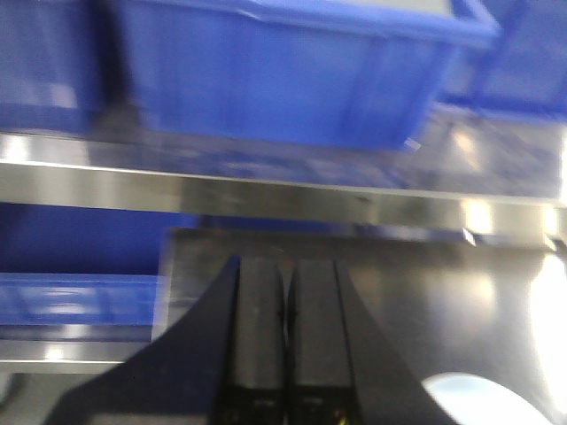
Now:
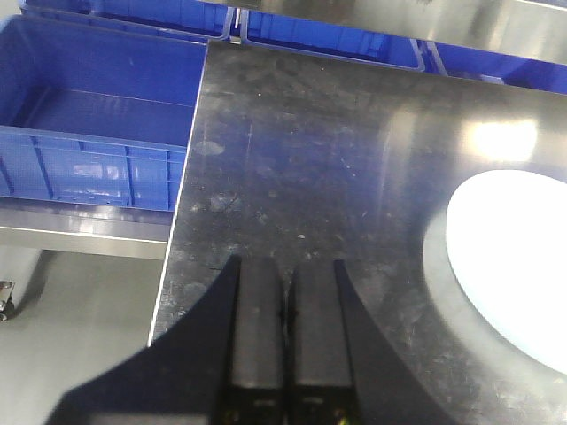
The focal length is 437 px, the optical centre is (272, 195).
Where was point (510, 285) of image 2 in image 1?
out of view
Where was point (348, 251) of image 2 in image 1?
out of view
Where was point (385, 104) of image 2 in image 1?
hidden
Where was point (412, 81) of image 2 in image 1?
[359, 249]
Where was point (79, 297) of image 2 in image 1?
[60, 385]
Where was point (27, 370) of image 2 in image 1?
out of view
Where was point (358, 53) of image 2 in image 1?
hidden
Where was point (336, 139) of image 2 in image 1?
hidden
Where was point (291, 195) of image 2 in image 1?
out of view
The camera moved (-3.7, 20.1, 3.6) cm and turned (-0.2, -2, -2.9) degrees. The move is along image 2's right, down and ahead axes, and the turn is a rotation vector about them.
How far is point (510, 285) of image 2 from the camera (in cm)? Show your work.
Match in image 1: out of view, so can't triangulate
Estimated depth ~ 32.8 cm
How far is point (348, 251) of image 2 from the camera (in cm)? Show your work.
Match in image 1: out of view, so can't triangulate
Estimated depth ~ 32.9 cm
